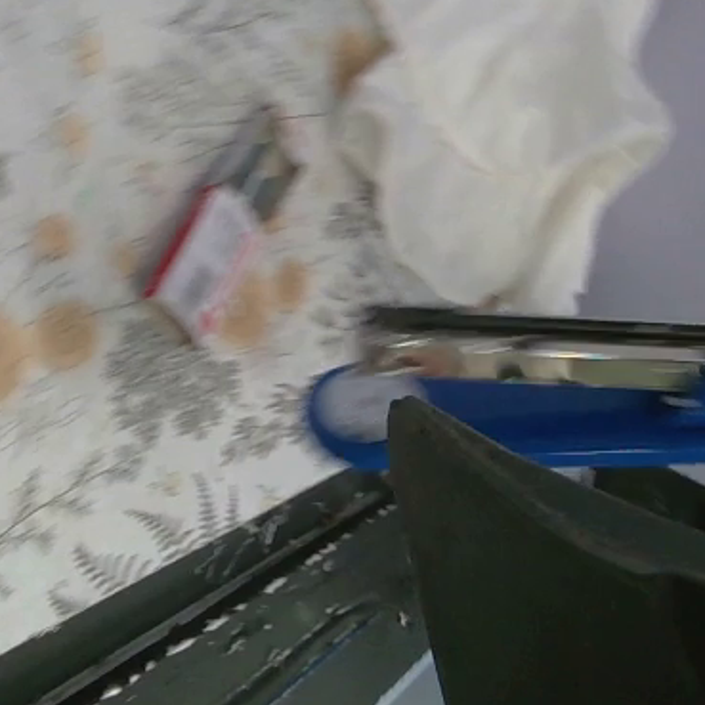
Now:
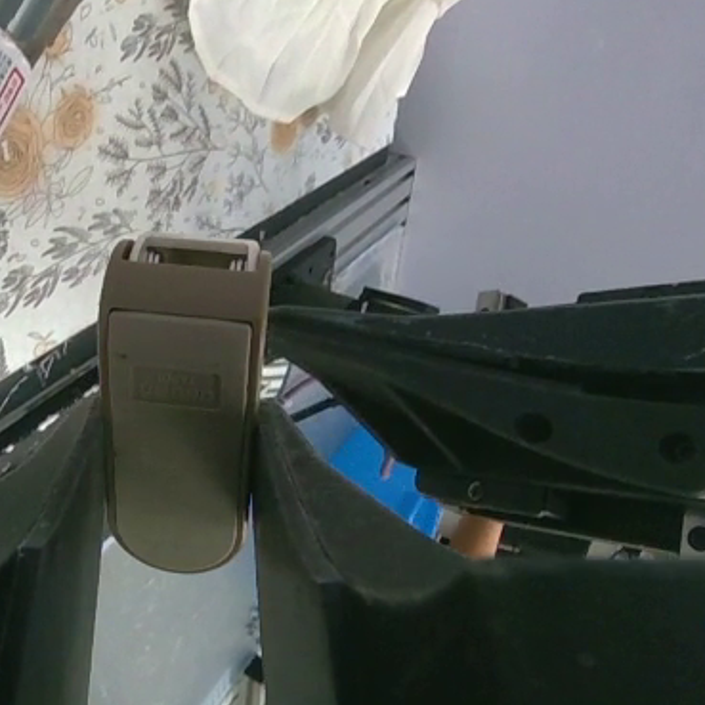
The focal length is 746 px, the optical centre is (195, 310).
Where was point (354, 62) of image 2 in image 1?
[528, 248]
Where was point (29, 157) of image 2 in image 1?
[254, 316]
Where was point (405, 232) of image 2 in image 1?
hidden
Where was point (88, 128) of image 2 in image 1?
[302, 296]
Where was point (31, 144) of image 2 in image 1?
[256, 304]
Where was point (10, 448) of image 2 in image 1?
[241, 606]
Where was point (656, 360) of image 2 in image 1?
moved
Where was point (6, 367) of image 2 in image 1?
[237, 516]
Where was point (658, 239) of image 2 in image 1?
out of view
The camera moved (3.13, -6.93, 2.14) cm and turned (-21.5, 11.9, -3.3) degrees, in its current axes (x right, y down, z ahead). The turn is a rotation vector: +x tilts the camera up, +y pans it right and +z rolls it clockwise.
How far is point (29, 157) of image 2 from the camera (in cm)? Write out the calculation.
Match in image 1: (254, 316)
Lens distortion: small
With the camera's turn undone = (254, 316) rotated by (21.5, -11.9, 3.3) degrees = (103, 20)
Parallax in y = 20 - 157 = -137 px
Pixels from centre = 20 - 310 = -290 px
Depth = (focal length × move down - pixels from centre × move ahead) / parallax = (746 × (-6.93) - (-290) × 2.14) / (-137) = (-5169.78 - (-620.6)) / (-137) = -4549.18 / (-137) = 33.2 cm
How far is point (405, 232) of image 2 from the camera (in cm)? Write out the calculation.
Match in image 1: hidden, so can't triangulate
Estimated depth ≈ 85.0 cm
